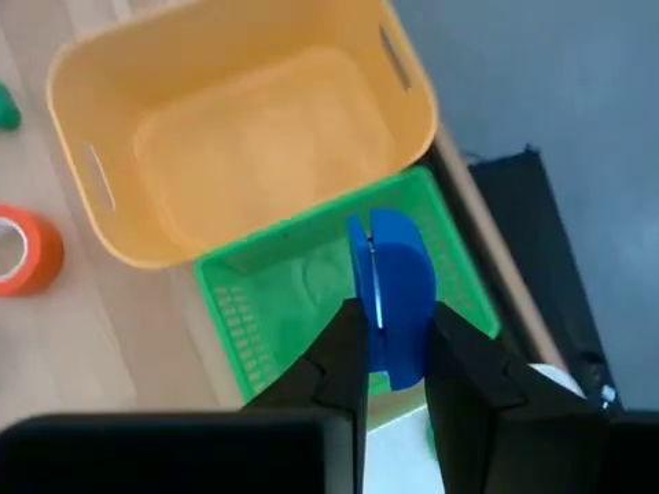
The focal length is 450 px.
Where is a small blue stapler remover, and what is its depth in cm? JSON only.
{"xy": [391, 294], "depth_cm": 9.2}
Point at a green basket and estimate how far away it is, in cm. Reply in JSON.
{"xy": [317, 302], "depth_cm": 31.0}
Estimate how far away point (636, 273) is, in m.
1.190
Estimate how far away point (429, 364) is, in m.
0.092
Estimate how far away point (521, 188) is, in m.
0.660
